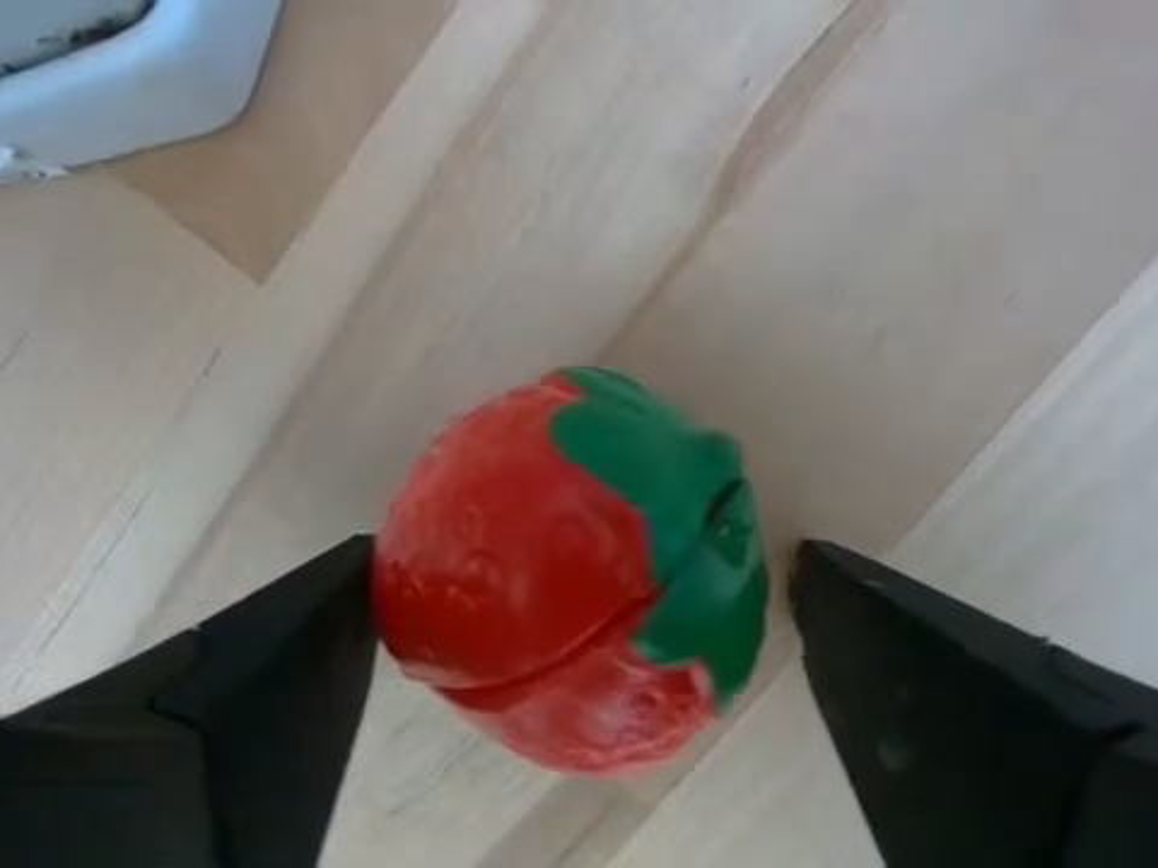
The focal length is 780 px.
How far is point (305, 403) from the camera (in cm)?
10.7
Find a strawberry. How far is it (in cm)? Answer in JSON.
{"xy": [572, 567], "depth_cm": 6.9}
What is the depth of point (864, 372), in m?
0.100
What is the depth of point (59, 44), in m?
0.079
